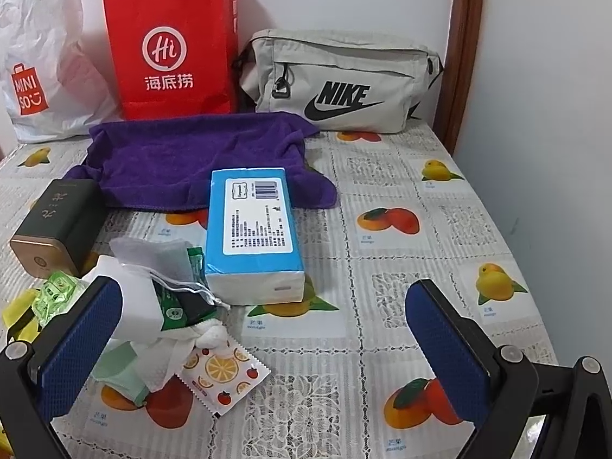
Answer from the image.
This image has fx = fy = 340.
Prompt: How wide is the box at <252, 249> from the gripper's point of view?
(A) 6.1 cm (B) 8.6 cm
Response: (B)

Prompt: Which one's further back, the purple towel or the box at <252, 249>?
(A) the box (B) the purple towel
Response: (B)

